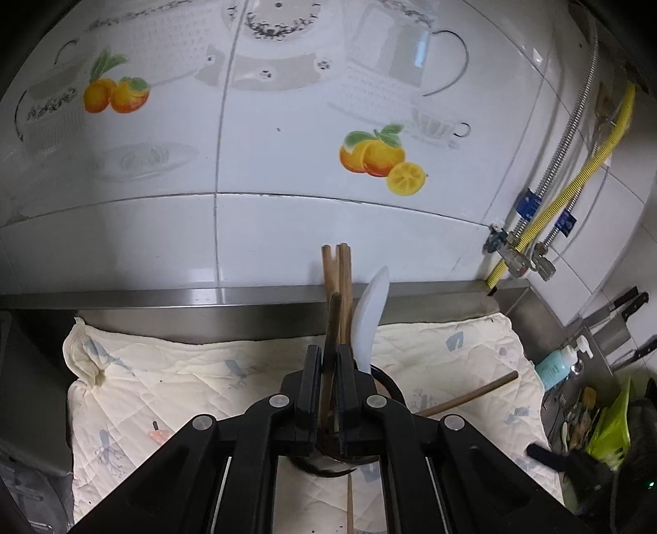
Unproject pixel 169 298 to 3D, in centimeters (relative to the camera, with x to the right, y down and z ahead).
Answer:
(-16.8, 1.4, 22.9)

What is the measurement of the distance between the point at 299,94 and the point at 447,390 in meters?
0.43

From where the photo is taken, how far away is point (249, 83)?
0.431ft

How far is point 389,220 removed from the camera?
10.28 inches

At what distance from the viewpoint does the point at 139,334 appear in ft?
0.76

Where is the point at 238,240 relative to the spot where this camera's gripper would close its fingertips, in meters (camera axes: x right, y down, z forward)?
(-0.086, -0.077, 0.097)

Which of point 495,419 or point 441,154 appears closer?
point 441,154

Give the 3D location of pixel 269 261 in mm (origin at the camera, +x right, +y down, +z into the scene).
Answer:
(-61, -25, 256)

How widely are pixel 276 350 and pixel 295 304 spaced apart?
0.253 feet

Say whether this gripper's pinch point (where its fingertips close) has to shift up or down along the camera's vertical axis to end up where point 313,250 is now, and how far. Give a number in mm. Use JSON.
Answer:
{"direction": "up", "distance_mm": 71}

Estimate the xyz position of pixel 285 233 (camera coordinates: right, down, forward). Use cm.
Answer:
(-4.2, -5.0, 23.8)

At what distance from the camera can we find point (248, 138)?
16.3 centimetres

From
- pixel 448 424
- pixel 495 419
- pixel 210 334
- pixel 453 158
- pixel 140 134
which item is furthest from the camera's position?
pixel 495 419

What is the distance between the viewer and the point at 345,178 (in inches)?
8.39

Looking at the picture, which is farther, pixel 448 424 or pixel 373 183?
pixel 373 183

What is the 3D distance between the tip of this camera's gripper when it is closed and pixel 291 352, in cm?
19.8

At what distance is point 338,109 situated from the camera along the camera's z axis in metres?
0.16

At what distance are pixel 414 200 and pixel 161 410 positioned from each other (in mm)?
383

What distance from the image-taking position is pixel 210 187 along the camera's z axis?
18.1 cm

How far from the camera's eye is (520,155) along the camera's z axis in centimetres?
23.1

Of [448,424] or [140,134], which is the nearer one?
[448,424]

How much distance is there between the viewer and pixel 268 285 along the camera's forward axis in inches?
10.95

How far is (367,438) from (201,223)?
0.21 meters

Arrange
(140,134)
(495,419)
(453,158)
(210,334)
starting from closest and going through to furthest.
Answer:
(140,134) < (453,158) < (210,334) < (495,419)

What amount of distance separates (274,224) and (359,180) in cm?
8.8

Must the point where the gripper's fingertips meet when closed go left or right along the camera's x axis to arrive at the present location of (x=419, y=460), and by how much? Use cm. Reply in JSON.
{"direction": "right", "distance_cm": 2.4}

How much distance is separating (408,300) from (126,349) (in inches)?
14.81
